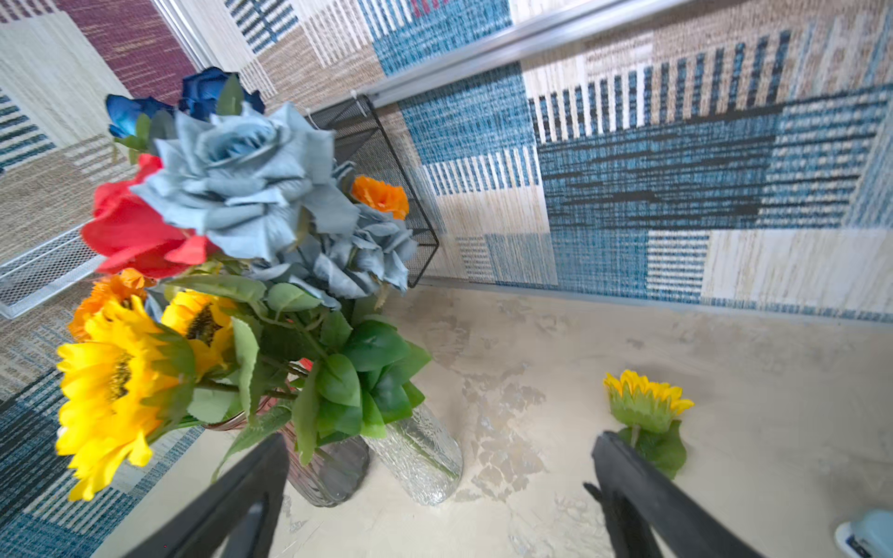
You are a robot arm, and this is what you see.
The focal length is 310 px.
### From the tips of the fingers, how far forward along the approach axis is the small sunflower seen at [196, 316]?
The along-axis distance from the fingertips to the small sunflower seen at [196, 316] works out to 4.7 in.

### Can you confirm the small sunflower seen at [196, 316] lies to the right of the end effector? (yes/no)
no

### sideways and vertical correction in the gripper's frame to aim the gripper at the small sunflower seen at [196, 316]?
To line the gripper up with the small sunflower seen at [196, 316] in its own frame, it should move 6.8 in to the left and 1.3 in down.

